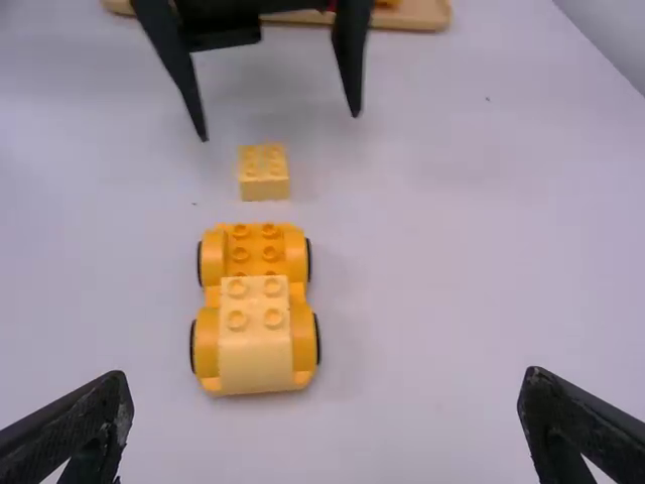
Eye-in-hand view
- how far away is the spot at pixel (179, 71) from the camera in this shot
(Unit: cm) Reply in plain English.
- The z-distance from the camera to the spot at pixel (179, 71) is 21.7 centimeters.
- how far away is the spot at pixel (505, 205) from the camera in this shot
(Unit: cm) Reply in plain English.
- The z-distance from the camera to the spot at pixel (505, 205) is 29.0 centimeters.
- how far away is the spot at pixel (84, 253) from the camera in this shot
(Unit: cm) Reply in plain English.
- The z-distance from the camera to the spot at pixel (84, 253) is 23.2 centimeters.
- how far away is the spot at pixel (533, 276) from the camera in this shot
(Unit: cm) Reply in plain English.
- The z-distance from the camera to the spot at pixel (533, 276) is 25.5 centimeters.
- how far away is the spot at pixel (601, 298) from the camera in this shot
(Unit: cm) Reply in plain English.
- The z-distance from the camera to the spot at pixel (601, 298) is 24.9 centimeters.
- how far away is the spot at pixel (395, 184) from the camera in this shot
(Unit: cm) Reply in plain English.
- The z-distance from the camera to the spot at pixel (395, 184) is 29.1 centimeters.
